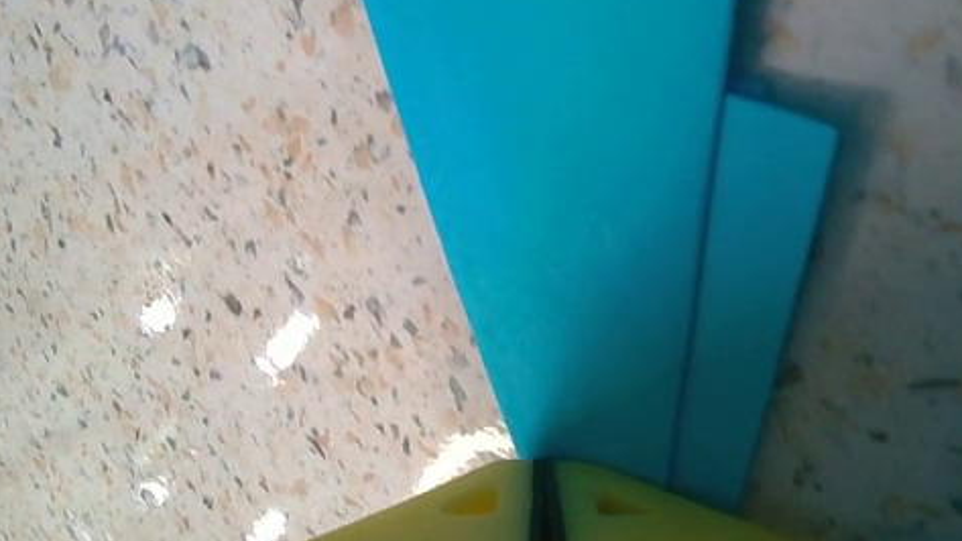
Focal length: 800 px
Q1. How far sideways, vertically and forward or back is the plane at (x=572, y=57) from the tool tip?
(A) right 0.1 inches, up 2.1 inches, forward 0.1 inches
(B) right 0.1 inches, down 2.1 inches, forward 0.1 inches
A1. A

